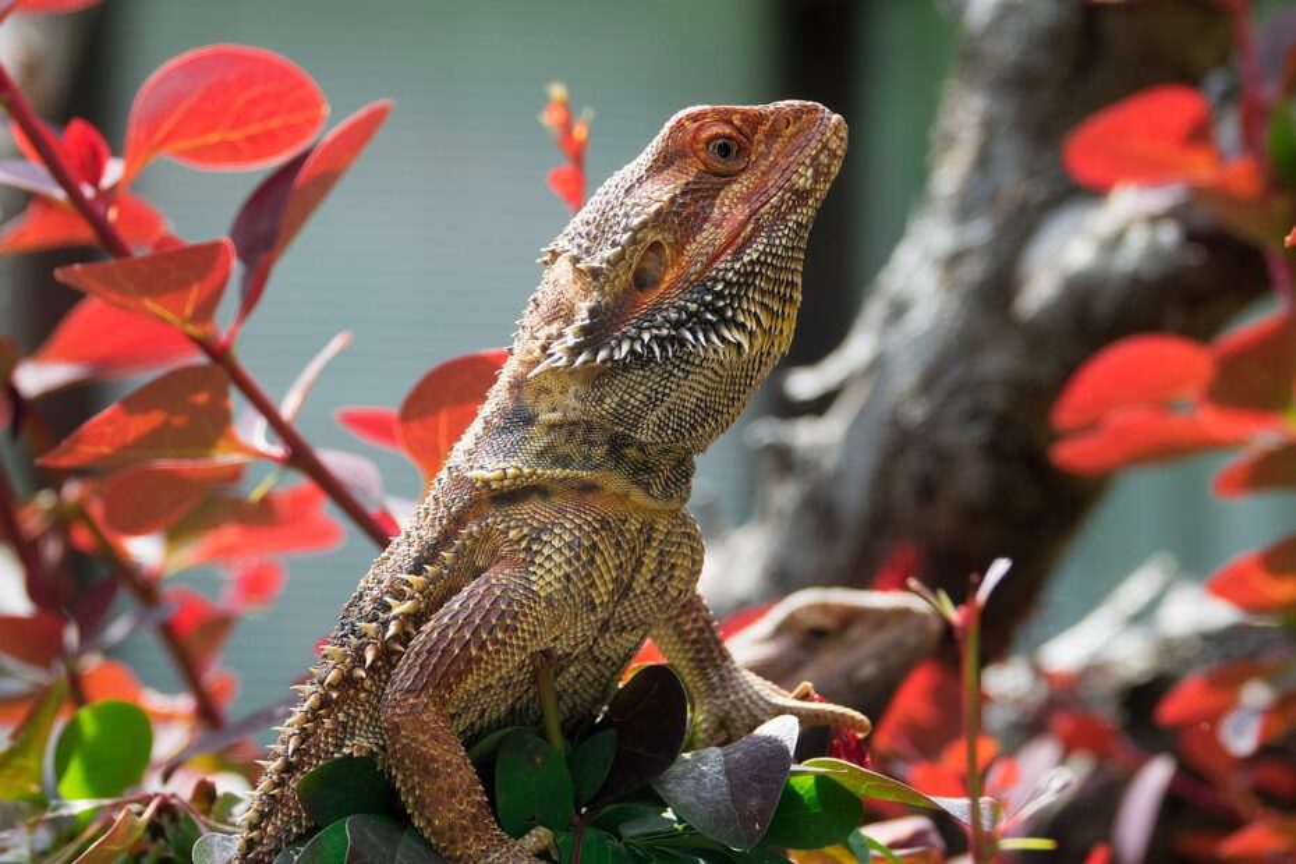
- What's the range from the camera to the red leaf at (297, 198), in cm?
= 27.1
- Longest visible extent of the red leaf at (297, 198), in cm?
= 3.5
